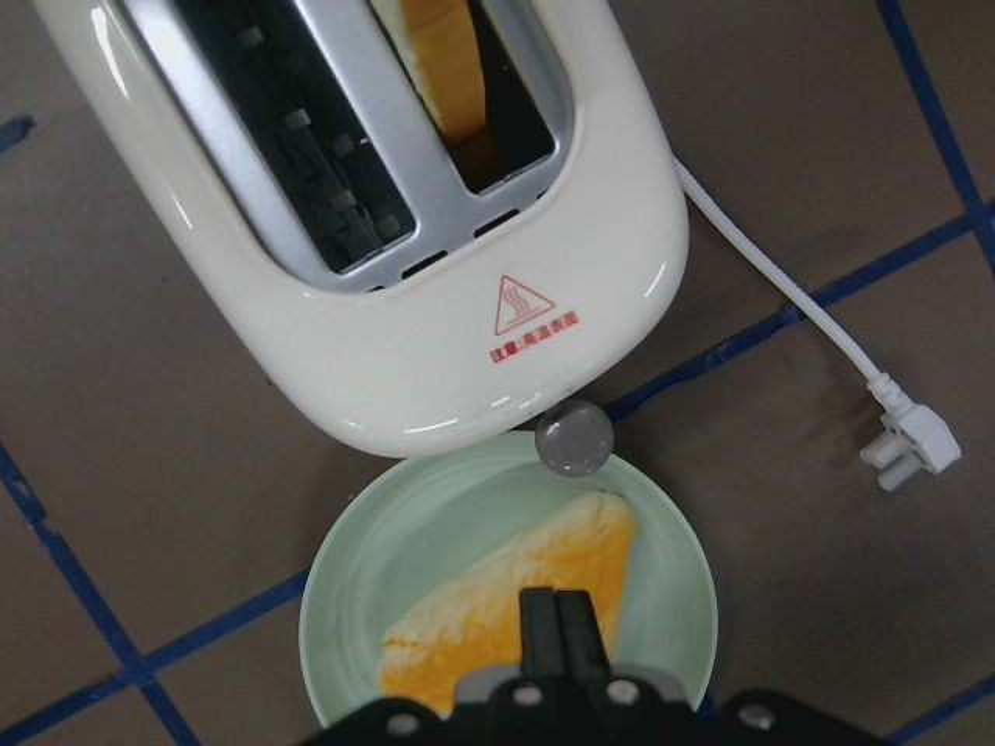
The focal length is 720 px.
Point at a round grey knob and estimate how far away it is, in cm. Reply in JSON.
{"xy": [571, 439], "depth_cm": 21.9}
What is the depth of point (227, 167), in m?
0.183
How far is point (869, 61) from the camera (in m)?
0.346
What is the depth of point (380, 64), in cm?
17.9
